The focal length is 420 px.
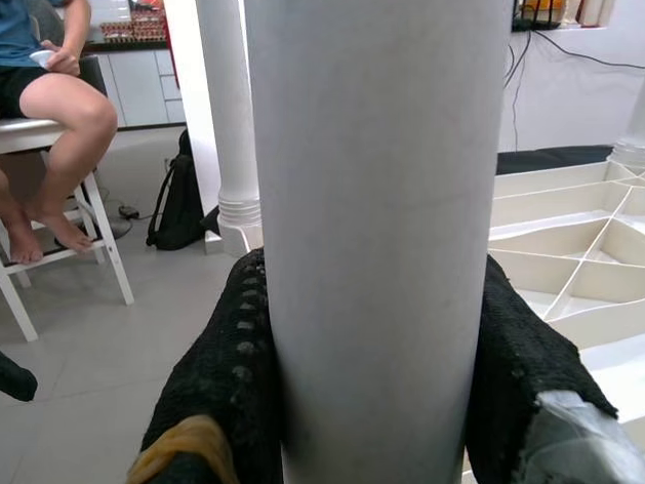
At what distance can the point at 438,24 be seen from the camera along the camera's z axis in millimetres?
48

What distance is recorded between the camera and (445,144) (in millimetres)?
51

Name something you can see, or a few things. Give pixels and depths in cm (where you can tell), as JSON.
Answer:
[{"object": "white leg", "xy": [379, 234], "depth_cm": 5.2}, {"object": "person", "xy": [45, 111]}]

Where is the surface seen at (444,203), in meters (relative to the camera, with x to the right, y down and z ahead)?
(0.015, -0.005, 0.053)

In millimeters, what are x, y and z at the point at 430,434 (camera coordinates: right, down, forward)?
(16, 29, 62)

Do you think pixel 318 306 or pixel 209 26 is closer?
pixel 318 306

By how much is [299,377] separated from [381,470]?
0.02 meters

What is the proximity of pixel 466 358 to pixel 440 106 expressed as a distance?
0.117ft

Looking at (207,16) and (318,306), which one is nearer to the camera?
(318,306)

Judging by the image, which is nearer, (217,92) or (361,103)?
(361,103)

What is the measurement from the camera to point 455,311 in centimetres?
5.6

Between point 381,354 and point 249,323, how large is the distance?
0.069 feet

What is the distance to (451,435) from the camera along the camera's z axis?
6.4 centimetres

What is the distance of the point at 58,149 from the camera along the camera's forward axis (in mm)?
1095

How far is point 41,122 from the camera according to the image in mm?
1087

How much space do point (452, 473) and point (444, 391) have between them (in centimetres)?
1.9

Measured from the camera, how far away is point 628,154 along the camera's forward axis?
0.51 m

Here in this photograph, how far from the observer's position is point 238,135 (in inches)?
14.96
